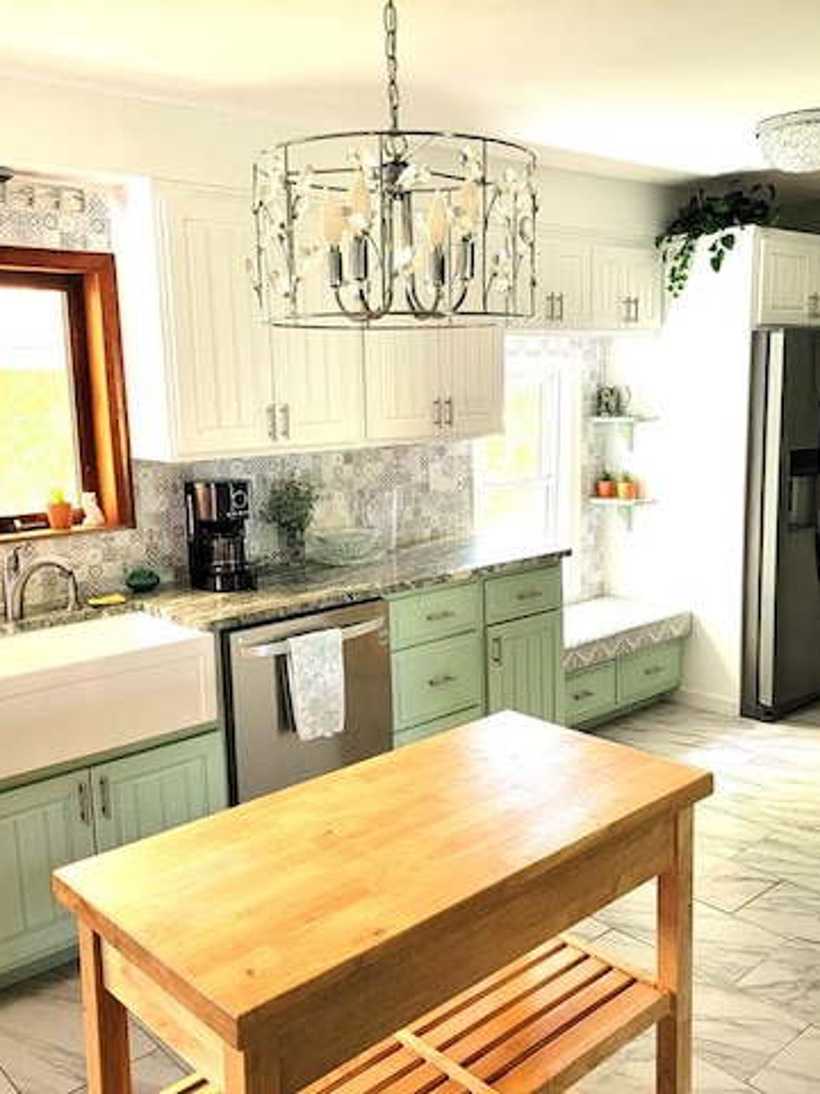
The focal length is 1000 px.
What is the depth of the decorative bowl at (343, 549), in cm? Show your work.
Opposite edges: (307, 546), (377, 546)
Actual size: about 26.5 cm
Apparent size = 377 - 307 = 70 px
Distance = focal length * actual size / apparent size = 1000 * 26.5 / 70 = 378.6 cm
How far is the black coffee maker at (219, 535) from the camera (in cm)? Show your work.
Opposite edges: (216, 480), (221, 592)
Actual size: about 37.9 cm
Apparent size = sqrt((221 - 216)^2 + (592 - 480)^2) = 112 px
Distance = focal length * actual size / apparent size = 1000 * 37.9 / 112 = 338.4 cm
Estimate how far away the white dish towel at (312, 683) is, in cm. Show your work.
Opposite edges: (314, 631), (317, 739)
Actual size: about 34.4 cm
Apparent size = sqrt((317 - 314)^2 + (739 - 631)^2) = 108 px
Distance = focal length * actual size / apparent size = 1000 * 34.4 / 108 = 318.5 cm
